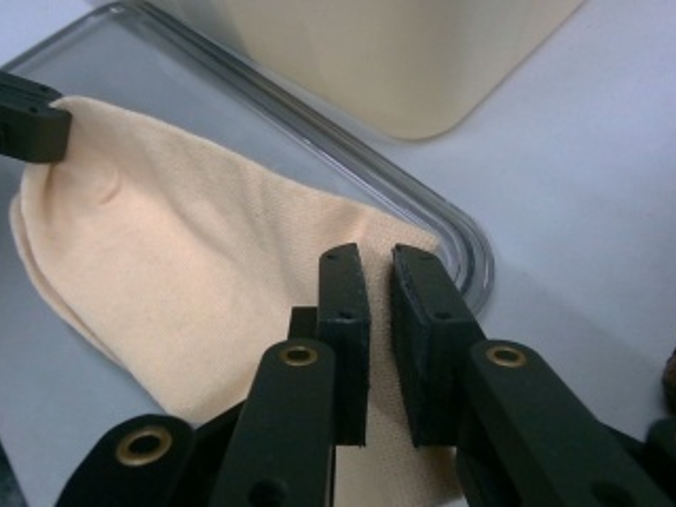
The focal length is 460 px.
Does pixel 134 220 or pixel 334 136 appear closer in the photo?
pixel 134 220

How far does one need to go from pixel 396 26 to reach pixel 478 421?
0.122m

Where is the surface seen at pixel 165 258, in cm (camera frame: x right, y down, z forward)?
(-6.3, 0.2, 16.9)

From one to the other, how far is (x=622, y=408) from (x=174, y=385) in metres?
0.135

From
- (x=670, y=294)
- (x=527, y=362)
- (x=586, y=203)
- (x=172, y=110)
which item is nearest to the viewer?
(x=527, y=362)

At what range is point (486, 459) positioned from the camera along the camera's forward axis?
66 mm

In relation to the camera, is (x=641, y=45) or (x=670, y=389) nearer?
(x=670, y=389)

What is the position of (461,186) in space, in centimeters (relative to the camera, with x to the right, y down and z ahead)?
(4.8, -2.6, 18.0)

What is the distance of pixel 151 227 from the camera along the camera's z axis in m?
0.171

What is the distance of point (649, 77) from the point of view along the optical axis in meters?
0.192

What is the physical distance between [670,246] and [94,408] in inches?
8.04

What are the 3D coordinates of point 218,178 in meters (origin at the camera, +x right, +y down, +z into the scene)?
(-0.040, -0.025, 0.155)

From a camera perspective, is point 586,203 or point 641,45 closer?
point 586,203

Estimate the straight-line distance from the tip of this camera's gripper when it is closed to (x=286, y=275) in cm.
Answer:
3.8

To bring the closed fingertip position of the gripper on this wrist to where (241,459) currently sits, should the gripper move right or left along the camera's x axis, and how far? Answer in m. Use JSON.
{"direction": "left", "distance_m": 0.019}

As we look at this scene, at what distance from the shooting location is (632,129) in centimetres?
18.0

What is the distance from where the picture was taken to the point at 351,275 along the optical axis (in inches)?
3.60

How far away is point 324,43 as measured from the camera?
17.3cm

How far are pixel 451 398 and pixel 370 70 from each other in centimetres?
12.8

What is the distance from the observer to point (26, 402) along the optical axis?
16.4cm

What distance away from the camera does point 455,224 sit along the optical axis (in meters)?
0.167

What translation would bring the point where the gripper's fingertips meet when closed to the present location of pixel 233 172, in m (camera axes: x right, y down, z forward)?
(-0.043, -0.033, 0.038)

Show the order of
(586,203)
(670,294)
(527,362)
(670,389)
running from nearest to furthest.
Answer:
1. (527,362)
2. (670,389)
3. (670,294)
4. (586,203)

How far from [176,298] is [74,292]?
4.0cm

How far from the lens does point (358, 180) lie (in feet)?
0.618

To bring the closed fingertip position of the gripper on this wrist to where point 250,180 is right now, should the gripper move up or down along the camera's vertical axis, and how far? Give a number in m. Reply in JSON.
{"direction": "up", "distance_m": 0.030}

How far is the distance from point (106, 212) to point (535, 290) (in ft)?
0.519
